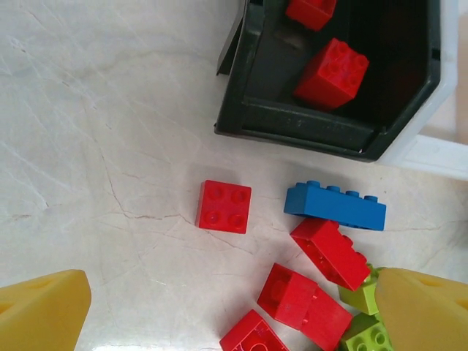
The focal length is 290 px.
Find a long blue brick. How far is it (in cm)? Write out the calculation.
Location: (308, 200)
Opposite edges: (286, 194), (384, 215)
Apparent size = √((384 − 286)² + (215 − 194)²) = 100 px
True size ≈ 6.9 cm
Depth = focal length × true size ÷ apparent size = 290 × 6.9 ÷ 100 = 20.0 cm
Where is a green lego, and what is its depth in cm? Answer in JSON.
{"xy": [361, 299], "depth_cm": 19.6}
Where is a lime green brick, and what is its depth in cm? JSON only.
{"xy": [366, 334], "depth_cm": 20.1}
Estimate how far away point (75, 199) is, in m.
0.182
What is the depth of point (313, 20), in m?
0.225
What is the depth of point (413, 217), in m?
0.246
